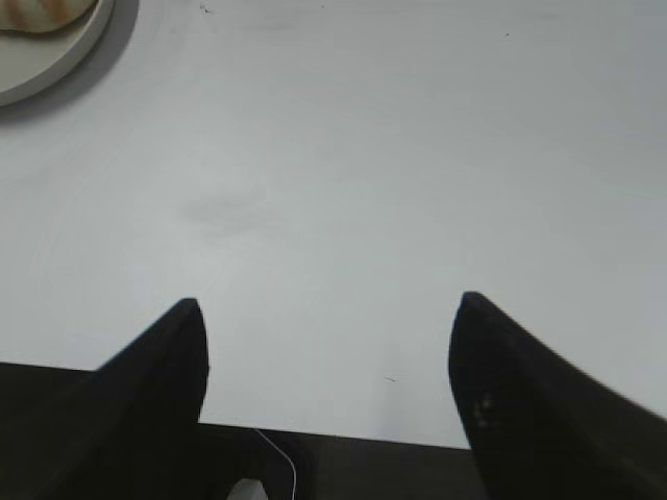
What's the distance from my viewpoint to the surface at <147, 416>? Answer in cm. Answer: 8.6 cm
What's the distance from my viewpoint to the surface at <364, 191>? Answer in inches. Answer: 13.6 in
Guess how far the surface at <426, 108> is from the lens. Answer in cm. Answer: 35.9 cm
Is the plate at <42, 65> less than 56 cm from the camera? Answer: Yes
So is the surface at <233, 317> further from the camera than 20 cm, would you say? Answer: Yes
